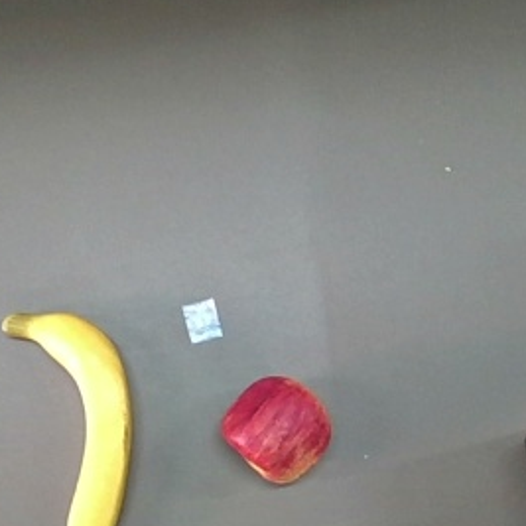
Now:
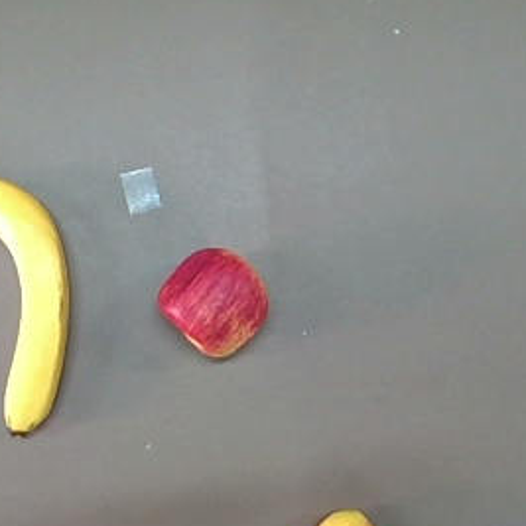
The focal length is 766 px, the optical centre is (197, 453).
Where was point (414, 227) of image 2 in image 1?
[473, 352]
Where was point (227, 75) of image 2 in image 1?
[285, 212]
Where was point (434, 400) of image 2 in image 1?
[500, 523]
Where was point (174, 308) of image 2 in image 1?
[239, 436]
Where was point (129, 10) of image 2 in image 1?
[191, 155]
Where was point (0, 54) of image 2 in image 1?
[69, 197]
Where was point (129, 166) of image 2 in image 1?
[190, 298]
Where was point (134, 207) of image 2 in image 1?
[196, 337]
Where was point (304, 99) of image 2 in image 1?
[360, 233]
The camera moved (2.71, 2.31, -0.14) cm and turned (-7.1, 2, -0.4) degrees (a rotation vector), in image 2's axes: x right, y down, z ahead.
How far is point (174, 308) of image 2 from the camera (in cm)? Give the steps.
Same point in image 1: (239, 436)
Lens distortion: small
Without the rotation = (239, 436) rotated by (7.1, -2, 0.4) degrees = (213, 341)
Shift in x = 213 - 174 = 39 px
Pixels from centre = 213 - 197 = 16 px
Depth = (focal length * move right - pixels from centre * move ahead) / shift = (766 * 2.71 - 16 * (-0.14)) / 39 = (2075.86 - (-2.24)) / 39 = 2078.1 / 39 = 53.3 cm
